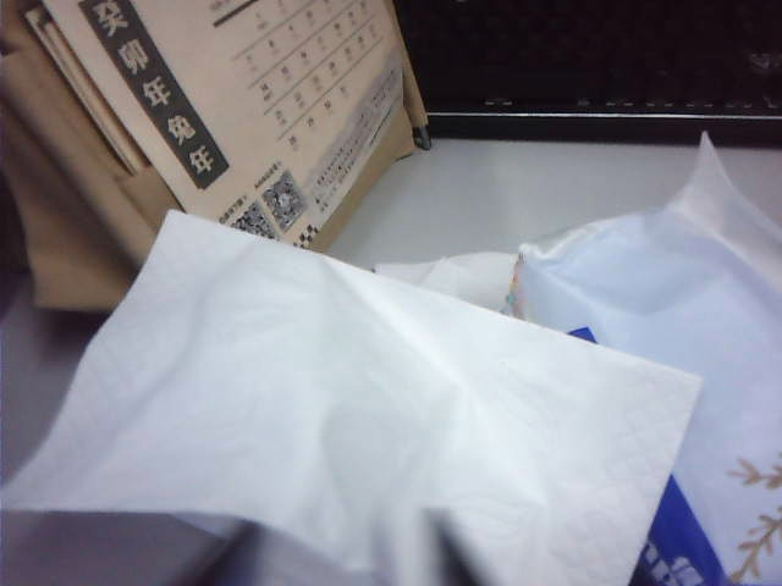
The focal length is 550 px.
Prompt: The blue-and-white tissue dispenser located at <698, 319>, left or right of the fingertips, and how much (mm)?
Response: Right: 90 mm

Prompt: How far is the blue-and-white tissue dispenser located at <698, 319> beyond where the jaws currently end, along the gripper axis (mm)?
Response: 67 mm

